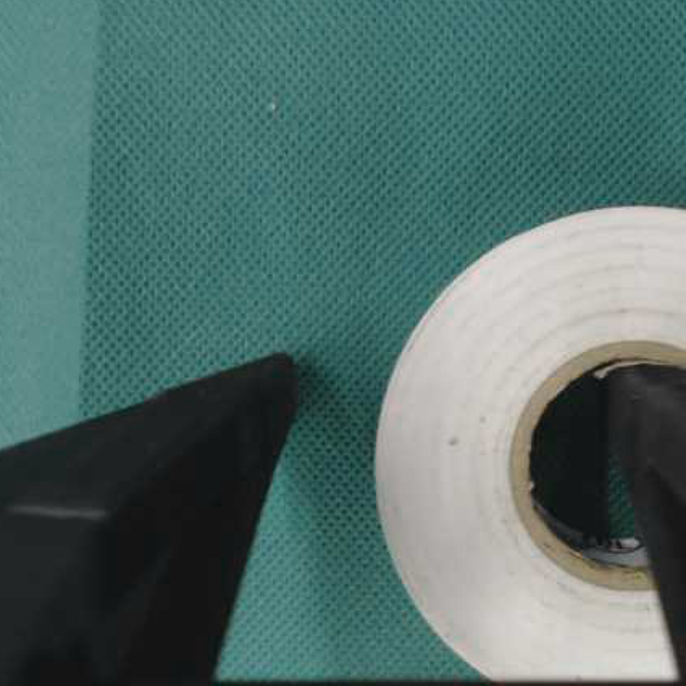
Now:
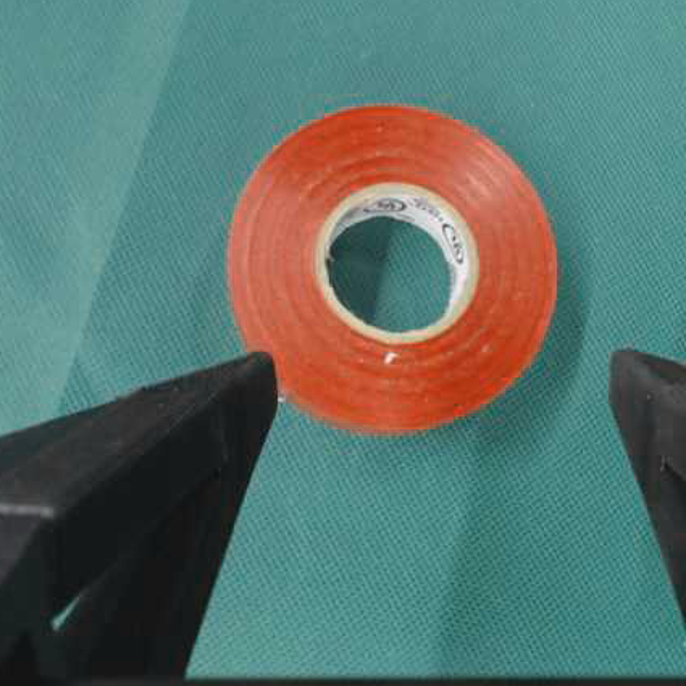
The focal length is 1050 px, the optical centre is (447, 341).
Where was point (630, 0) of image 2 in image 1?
out of view
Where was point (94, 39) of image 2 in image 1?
out of view
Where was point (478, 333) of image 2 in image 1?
out of view
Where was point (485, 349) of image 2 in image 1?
out of view
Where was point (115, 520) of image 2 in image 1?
on the gripper
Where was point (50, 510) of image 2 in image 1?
on the gripper
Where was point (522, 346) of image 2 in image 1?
out of view
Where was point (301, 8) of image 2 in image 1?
out of view
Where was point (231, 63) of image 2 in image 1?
out of view
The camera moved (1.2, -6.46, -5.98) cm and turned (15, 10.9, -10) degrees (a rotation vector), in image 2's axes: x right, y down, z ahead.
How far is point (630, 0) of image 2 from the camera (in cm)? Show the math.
Match in image 1: out of view, so can't triangulate
Depth ~ 27.6 cm
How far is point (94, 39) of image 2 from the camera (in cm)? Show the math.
Match in image 1: out of view, so can't triangulate
Depth ~ 24.6 cm
